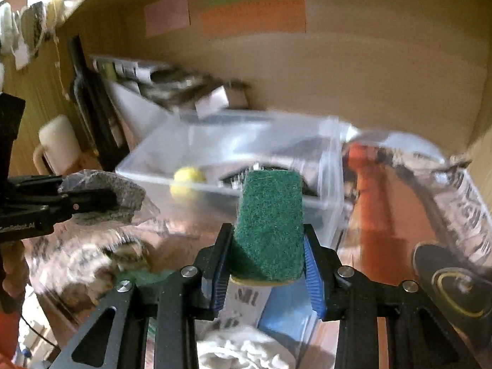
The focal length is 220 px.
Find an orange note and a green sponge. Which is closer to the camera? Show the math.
Orange note: at (284, 13), depth ≈ 28.6 cm
Green sponge: at (268, 247), depth ≈ 10.2 cm
Compare the depths: 10.2 < 28.6
Closer to the camera: green sponge
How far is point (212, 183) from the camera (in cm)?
31.4
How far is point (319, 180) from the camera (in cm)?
30.5
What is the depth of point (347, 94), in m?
0.332
